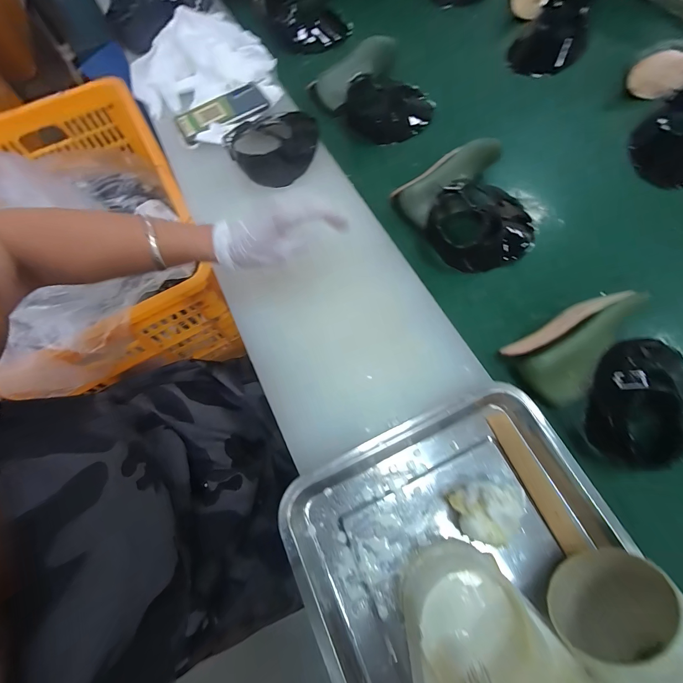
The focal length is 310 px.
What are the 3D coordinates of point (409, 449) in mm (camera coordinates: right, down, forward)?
(74, 118, 338)

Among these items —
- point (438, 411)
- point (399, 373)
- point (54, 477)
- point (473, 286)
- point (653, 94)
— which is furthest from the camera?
point (653, 94)

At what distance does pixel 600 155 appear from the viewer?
0.545 metres

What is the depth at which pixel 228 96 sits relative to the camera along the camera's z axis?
1.840 ft

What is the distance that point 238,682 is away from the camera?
2.799 ft

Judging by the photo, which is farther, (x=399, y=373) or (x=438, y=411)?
(x=399, y=373)

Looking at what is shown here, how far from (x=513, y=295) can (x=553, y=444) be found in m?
0.233

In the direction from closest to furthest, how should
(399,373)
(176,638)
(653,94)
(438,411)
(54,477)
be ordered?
(54,477) < (176,638) < (438,411) < (399,373) < (653,94)

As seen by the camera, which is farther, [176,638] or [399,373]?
[399,373]

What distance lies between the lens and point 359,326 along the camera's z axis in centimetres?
41.9

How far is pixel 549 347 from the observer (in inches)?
14.71

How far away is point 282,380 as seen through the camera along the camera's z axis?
40.3 cm

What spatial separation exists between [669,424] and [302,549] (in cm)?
39.7

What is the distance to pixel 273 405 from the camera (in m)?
0.387

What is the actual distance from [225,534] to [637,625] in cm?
39.5

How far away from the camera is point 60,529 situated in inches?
5.83

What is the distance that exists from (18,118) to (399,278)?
0.878 meters

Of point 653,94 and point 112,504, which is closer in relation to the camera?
point 112,504

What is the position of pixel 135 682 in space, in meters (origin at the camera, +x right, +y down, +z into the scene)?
(-0.133, 0.220, 0.200)

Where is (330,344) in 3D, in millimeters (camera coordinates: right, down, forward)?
(-15, 4, 418)

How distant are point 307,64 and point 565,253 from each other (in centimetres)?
69.1

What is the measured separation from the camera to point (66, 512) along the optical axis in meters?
0.156

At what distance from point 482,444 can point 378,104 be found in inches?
25.02
